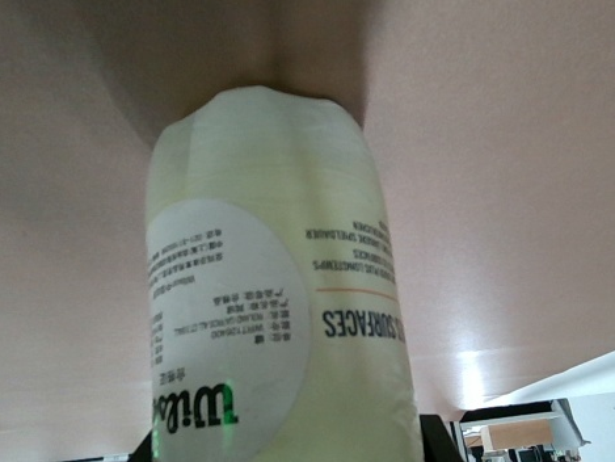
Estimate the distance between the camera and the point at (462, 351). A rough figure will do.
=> 52 centimetres
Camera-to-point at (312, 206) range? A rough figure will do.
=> 13 centimetres
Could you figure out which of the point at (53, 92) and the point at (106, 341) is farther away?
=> The point at (106, 341)
